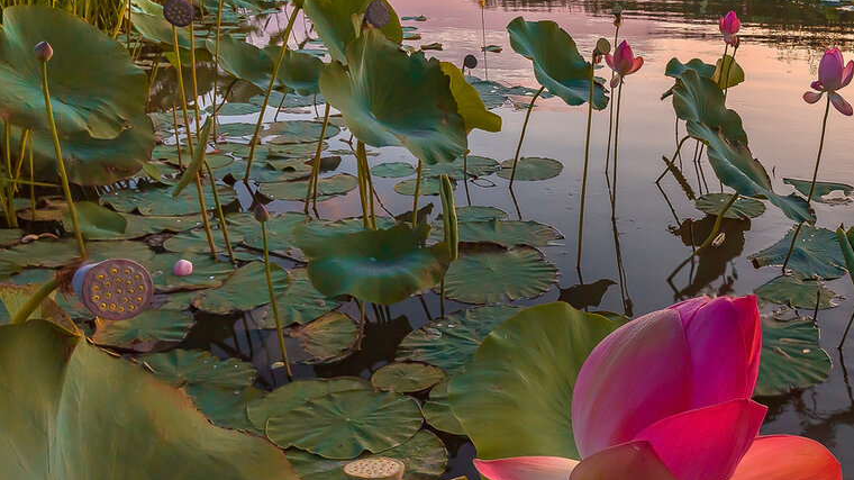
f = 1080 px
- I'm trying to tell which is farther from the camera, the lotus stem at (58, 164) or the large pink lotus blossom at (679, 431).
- I'd go with the lotus stem.
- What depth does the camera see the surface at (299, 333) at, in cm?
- I'd say 201.7 cm.
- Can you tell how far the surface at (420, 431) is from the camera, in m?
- About 1.654 m.
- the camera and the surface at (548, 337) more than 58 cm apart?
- Yes.
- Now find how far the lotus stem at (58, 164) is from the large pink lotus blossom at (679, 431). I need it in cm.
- 172.4 cm or so.
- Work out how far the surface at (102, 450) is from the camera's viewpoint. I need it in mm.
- About 938 mm from the camera.
